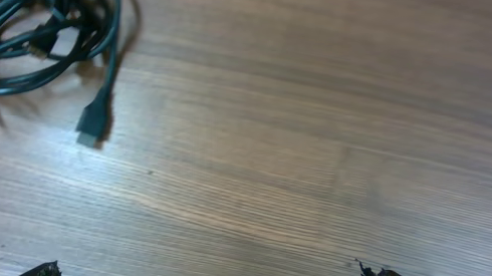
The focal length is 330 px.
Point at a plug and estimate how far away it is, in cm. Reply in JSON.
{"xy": [95, 115], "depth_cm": 26.9}
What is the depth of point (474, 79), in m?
0.294
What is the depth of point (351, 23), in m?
0.292
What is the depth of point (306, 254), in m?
0.282
